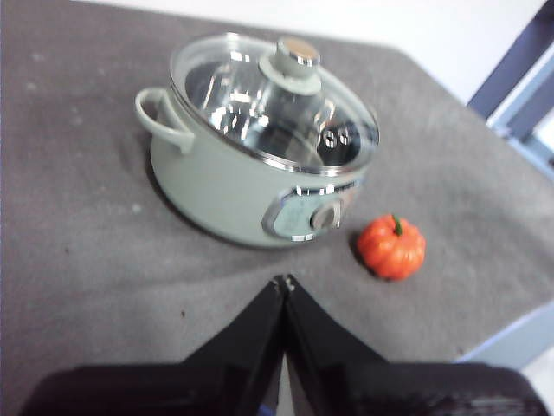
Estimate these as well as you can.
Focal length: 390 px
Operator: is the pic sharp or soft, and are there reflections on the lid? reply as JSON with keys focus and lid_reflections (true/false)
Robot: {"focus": "soft", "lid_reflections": true}
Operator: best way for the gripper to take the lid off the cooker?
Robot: Grip the round knob in the middle of the lid and lift straight up.
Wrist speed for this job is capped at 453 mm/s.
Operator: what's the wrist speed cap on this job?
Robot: It's capped at 453 mm/s.
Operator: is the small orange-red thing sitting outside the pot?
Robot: Yes, it's on the surface next to the pot.
Operator: Pick the farther one: the point at (x=435, y=44) or the pot at pixel (x=234, y=173).
Robot: the point at (x=435, y=44)
Operator: How much more distant from the viewpoint is the point at (x=467, y=133) than the point at (x=134, y=25)? Round it. Don't use digits.
Robot: twenty-two centimetres
